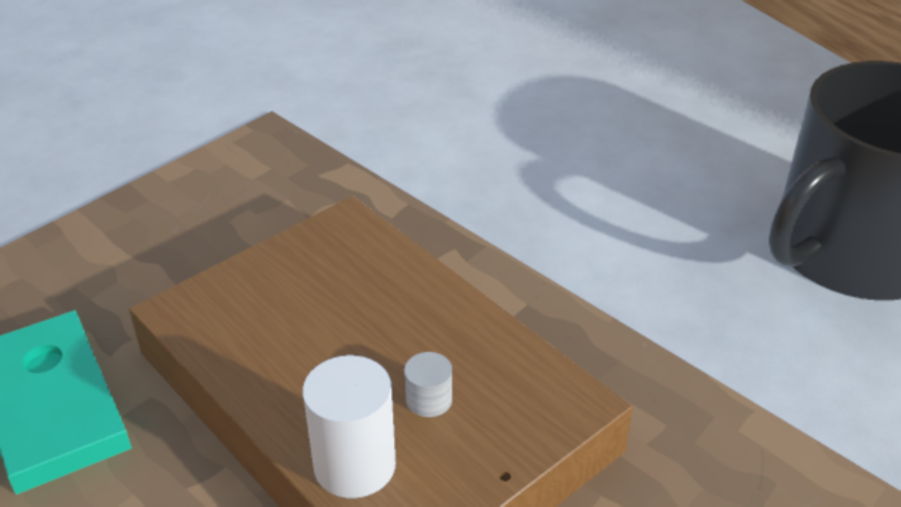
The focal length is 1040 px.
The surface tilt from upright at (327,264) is 90°.
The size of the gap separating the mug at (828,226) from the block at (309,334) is 4.7 inches.
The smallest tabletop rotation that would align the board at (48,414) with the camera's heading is 29°.
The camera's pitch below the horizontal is 41°.
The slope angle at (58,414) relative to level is 0°.
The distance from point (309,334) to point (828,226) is 10.1 inches.
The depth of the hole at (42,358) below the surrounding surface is 0.2 inches.
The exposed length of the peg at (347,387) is 1.7 inches.
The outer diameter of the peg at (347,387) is 1.2 inches.
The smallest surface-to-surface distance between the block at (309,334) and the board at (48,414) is 0.8 inches.
